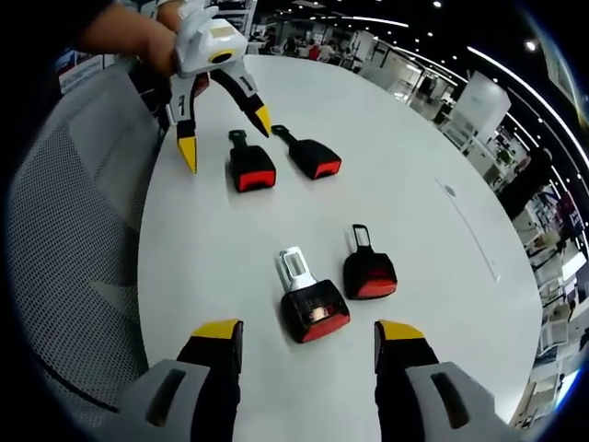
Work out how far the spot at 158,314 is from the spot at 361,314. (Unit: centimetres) 21 cm or so.
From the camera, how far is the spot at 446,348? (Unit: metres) It's 0.17 m away.
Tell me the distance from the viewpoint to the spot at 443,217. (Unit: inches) Its depth is about 13 in.
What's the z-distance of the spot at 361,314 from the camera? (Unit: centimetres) 19 cm from the camera.
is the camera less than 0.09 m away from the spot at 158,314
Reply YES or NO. NO
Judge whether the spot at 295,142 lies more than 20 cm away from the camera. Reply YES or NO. YES
